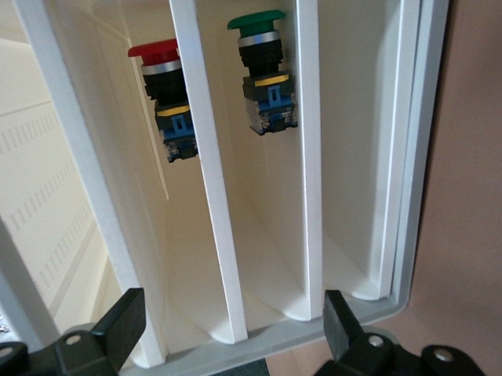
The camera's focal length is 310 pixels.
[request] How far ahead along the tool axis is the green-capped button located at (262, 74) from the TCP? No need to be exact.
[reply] 5 cm.
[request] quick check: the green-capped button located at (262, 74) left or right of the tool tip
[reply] Right.
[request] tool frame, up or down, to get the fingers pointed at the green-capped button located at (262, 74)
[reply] Up.
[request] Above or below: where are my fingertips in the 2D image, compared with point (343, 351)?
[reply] Above.
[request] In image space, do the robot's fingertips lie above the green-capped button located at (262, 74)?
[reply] No.
